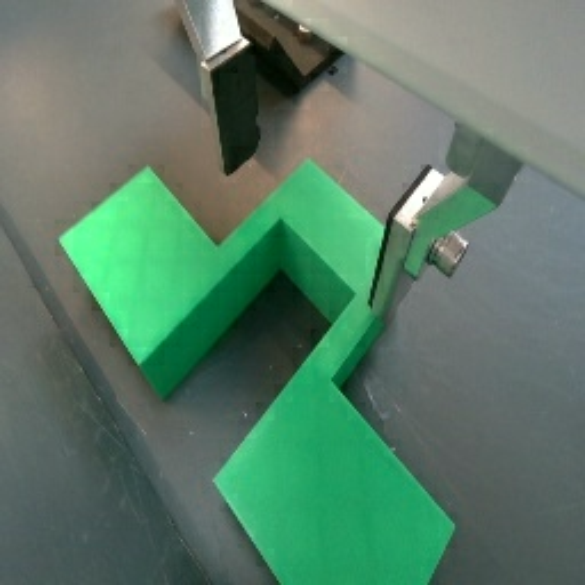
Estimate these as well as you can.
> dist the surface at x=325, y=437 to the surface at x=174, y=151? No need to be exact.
Approx. 0.16 m
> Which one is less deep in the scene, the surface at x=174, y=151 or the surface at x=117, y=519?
The surface at x=117, y=519
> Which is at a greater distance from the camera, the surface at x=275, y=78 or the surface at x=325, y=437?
The surface at x=275, y=78
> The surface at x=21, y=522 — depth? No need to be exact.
Approx. 0.11 m
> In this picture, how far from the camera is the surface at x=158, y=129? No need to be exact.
Approx. 0.22 m
